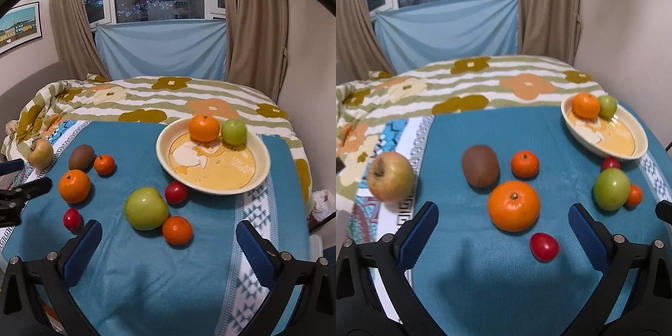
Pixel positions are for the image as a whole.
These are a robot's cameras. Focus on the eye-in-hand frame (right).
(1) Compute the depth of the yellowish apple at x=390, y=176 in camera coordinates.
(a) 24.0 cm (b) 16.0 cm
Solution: b
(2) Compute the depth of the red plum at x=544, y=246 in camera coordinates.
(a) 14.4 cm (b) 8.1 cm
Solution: a
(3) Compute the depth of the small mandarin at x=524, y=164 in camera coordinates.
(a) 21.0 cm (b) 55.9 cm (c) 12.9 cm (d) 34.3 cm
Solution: a
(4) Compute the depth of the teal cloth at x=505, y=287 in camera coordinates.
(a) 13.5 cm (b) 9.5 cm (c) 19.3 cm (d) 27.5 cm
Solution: a
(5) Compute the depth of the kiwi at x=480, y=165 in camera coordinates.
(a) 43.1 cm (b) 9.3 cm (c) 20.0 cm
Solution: c
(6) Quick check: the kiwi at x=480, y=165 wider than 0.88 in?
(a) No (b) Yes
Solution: b
